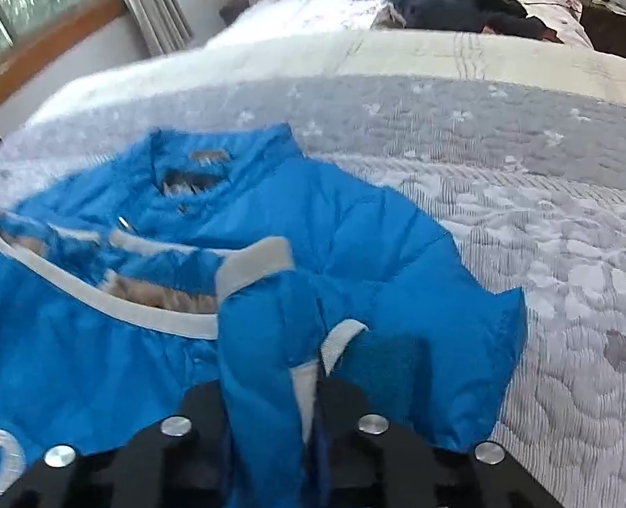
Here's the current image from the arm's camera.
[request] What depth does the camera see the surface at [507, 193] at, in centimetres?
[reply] 24.4
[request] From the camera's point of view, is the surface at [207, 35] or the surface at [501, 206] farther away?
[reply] surface at [207, 35]
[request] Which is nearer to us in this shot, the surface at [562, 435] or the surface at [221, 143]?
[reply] surface at [562, 435]
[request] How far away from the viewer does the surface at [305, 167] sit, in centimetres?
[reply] 27.6
